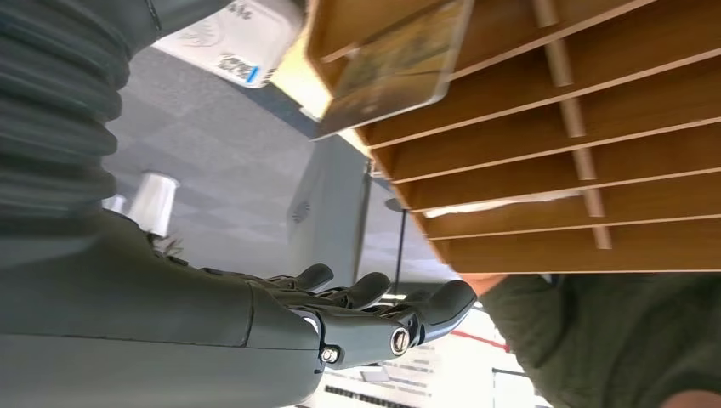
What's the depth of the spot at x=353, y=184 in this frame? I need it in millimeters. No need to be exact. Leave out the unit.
1468
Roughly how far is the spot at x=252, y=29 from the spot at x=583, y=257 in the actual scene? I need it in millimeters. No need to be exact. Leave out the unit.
237
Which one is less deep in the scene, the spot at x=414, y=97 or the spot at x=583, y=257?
spot at x=414, y=97
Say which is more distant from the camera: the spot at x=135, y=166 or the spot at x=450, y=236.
spot at x=135, y=166
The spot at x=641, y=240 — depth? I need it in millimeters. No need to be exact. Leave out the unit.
198
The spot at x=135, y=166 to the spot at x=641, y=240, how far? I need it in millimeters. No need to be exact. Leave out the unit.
2964
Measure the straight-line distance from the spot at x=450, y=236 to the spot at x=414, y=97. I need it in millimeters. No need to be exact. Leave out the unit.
142
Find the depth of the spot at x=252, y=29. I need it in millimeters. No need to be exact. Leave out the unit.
217
